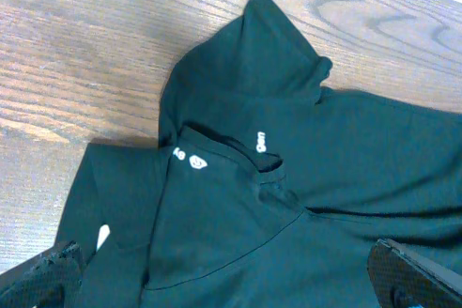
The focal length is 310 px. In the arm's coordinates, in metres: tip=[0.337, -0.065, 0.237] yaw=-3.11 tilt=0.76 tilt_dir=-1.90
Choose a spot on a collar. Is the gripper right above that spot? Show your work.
Collar: at (227, 153)
Going straight down, the gripper lands at: (153, 233)
Error right in the image ≈ 0.077 m
Error up in the image ≈ 0.088 m
Image right, in the arm's axes = (cos(yaw), sin(yaw)) = (cos(-3.11), sin(-3.11)) = (-1.000, -0.032)
Image up, in the arm's axes = (-sin(yaw), cos(yaw)) = (0.032, -1.000)
Move = error right * image right + error up * image up = 0.077 * (-1.000, -0.032) + 0.088 * (0.032, -1.000) = (-0.074, -0.090) m
New position = tip + move = (0.337, -0.065) + (-0.074, -0.090) = (0.263, -0.155) m
Length of the move = sqrt((-0.074)^2 + (-0.090)^2) = 0.117 m
Lined up (within 0.02 m)? 0.117 >= 0.02, so no
